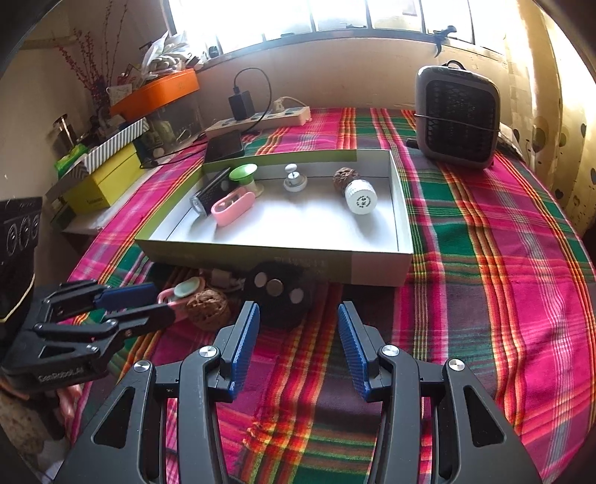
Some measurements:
Based on this photo, what's the distance between pixel (254, 248) and the black disc @ (278, 294)?
approximately 1.3 in
Find which of pixel (337, 243) and the black disc @ (278, 294) lies farther from the camera.
pixel (337, 243)
What's the depth to pixel (452, 187)?
approximately 8.3 in
Which is at less depth: pixel (166, 164) or pixel (105, 196)?
pixel (105, 196)
How far from the camera would you say pixel (332, 275) is?
approximately 6.0 in
